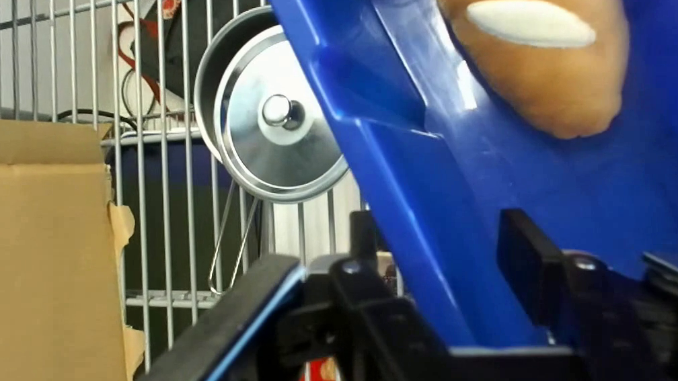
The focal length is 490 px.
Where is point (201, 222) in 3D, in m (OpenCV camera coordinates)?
(-0.098, 0.023, 0.358)

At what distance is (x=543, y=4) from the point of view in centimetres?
18.3

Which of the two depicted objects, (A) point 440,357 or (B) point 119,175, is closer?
(A) point 440,357

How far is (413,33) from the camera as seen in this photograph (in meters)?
0.245

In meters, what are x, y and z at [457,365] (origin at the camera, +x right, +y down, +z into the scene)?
(0.020, 0.029, 0.081)

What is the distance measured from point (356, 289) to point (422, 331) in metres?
0.022

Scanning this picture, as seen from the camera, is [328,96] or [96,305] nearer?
[328,96]

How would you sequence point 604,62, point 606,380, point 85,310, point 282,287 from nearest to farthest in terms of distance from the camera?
1. point 606,380
2. point 282,287
3. point 604,62
4. point 85,310

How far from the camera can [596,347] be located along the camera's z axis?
8.7 cm

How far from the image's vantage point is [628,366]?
0.080 meters

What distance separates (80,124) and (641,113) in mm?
366

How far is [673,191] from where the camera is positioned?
0.212 meters

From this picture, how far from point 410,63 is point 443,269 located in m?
0.132

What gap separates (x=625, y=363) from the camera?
8.1cm

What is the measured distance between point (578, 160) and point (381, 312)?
0.168 metres

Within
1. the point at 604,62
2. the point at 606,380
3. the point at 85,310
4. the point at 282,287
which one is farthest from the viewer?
the point at 85,310

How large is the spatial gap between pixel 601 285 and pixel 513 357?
1.40 inches

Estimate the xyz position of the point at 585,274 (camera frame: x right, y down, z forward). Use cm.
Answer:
(6.1, 2.1, 11.9)

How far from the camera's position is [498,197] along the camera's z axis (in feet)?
0.763

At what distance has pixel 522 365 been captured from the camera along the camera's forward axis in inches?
3.60

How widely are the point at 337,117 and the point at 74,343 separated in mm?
295

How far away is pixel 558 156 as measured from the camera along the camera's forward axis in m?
0.227
